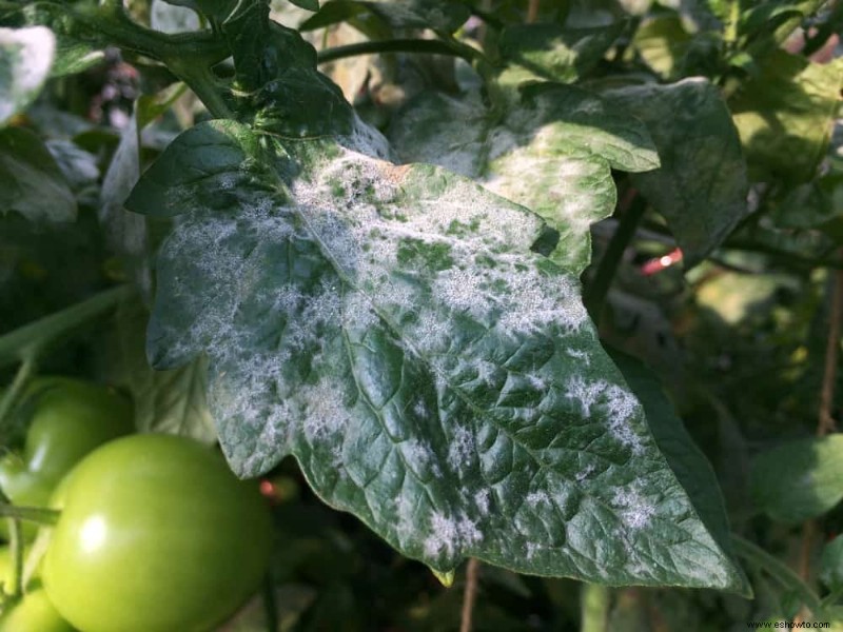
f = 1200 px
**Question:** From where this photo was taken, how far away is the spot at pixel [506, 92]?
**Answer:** 252 millimeters or so.

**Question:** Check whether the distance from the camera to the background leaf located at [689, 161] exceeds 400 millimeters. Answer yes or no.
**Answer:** No.

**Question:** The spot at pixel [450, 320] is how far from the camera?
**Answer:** 207 millimeters, roughly.

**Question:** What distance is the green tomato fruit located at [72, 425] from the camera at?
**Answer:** Approximately 286 millimeters.

